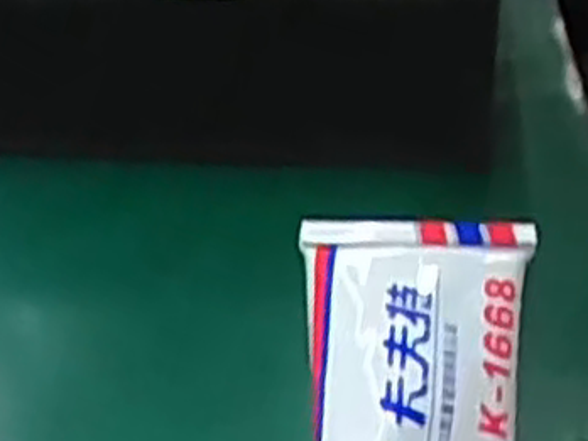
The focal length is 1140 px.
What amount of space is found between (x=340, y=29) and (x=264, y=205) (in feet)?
0.41

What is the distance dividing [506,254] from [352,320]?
3.7 cm

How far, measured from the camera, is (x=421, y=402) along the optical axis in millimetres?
217

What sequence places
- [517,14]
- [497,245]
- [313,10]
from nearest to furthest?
[497,245] < [313,10] < [517,14]

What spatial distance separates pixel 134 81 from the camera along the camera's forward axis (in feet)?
2.55

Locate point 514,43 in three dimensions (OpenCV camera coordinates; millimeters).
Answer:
(178, -144, 936)

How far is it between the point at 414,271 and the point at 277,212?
0.49 meters

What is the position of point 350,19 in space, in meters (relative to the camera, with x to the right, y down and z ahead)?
(0.036, -0.128, 0.726)

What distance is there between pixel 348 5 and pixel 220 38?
0.09m

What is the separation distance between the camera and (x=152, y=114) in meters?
0.80

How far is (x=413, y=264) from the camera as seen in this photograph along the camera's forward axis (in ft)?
0.79

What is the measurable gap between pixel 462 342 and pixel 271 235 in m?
0.51

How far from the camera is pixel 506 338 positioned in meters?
0.23

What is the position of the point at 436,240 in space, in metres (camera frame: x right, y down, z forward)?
(0.030, 0.004, 0.246)

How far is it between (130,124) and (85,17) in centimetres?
10.1

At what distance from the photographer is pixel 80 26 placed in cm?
73.9

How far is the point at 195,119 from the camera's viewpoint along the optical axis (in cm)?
80.9

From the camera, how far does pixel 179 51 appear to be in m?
0.75

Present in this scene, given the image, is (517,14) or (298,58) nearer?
(298,58)

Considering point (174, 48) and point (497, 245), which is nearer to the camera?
point (497, 245)

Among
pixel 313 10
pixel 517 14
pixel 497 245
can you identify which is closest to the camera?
pixel 497 245

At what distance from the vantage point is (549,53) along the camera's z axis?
930 millimetres
